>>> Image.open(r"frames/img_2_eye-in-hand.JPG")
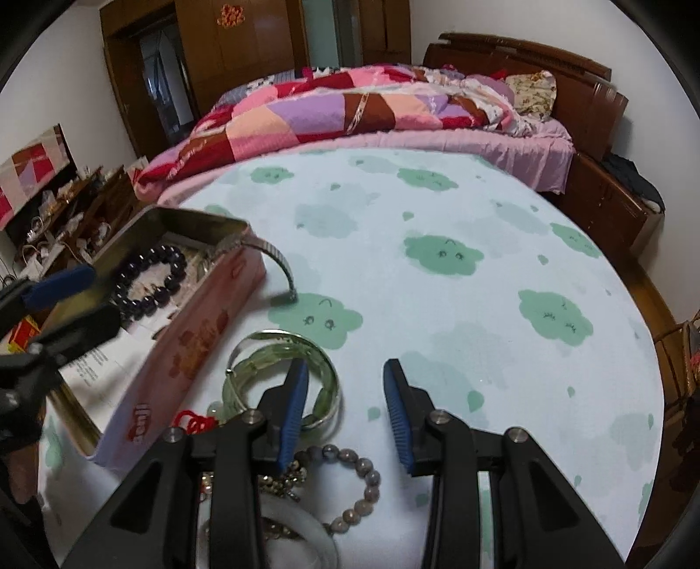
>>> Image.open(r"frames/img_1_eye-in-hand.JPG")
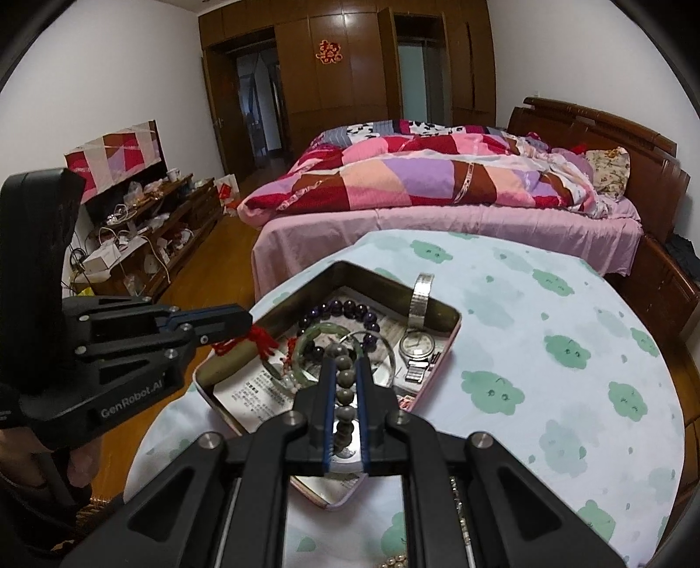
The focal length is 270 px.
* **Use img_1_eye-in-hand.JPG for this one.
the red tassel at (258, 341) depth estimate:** 0.185 m
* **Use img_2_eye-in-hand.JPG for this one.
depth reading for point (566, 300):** 0.159 m
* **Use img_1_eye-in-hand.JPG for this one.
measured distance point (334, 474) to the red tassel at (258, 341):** 0.114 m
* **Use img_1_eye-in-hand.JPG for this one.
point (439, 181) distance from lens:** 0.819 m
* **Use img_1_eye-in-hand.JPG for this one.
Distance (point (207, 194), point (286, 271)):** 1.553 m
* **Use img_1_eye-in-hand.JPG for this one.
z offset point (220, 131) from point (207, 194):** 0.652 m
